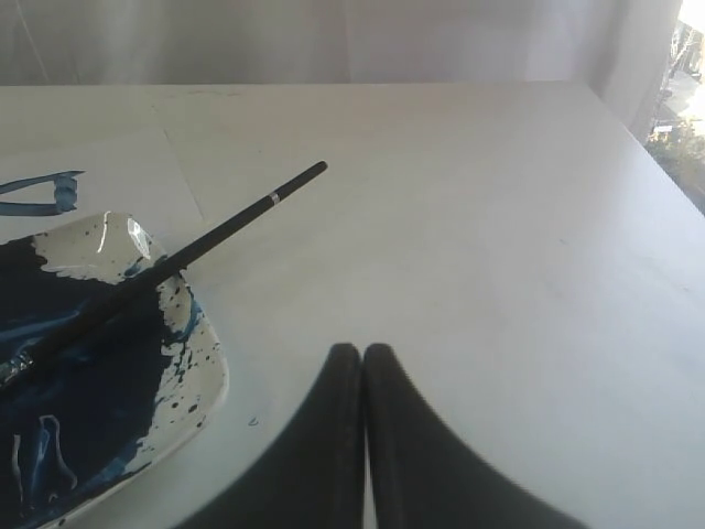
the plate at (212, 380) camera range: 29.3 cm
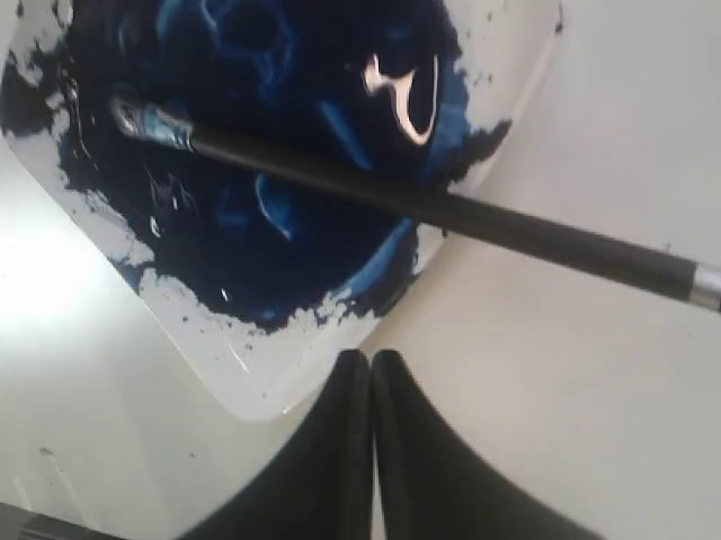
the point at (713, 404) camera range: 15.8 cm
